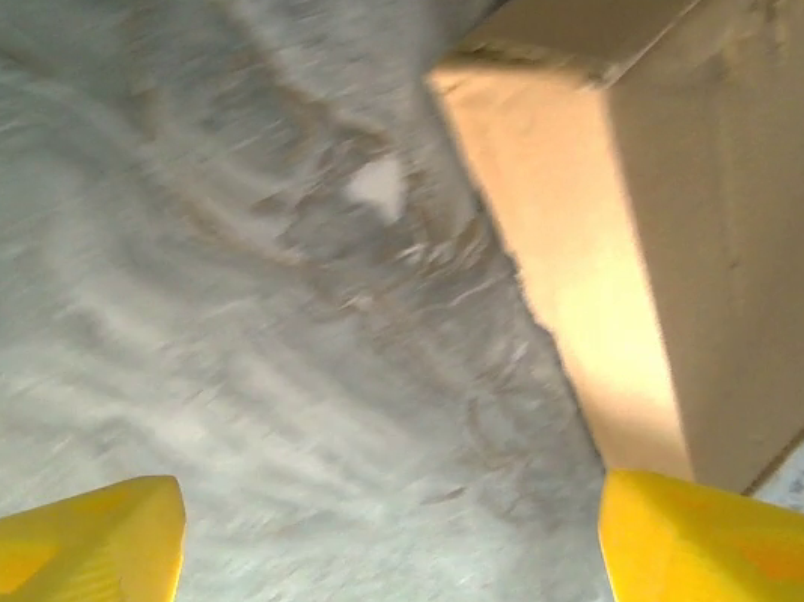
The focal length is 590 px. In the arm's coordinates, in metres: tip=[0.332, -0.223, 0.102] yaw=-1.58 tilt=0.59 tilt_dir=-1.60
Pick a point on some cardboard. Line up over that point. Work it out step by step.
Cardboard: pixel (651, 107)
Where the gripper would land: (208, 294)
Gap right in the image ≈ 0.093 m
Gap up in the image ≈ 0.048 m
Image right, in the arm's axes = (cos(yaw), sin(yaw)) = (cos(-1.58), sin(-1.58)) = (-0.009, -1.000)
Image up, in the arm's axes = (-sin(yaw), cos(yaw)) = (1.000, -0.009)
Move = gap right × image right + gap up × image up = 0.093 × (-0.009, -1.000) + 0.048 × (1.000, -0.009) = (0.047, -0.093) m
New position = tip + move = (0.332, -0.223) + (0.047, -0.093) = (0.379, -0.316) m
Length of the move = √(0.047² + (-0.093)²) = 0.104 m
Lined up already (within 0.02 m)? 0.104 ≥ 0.02, so no
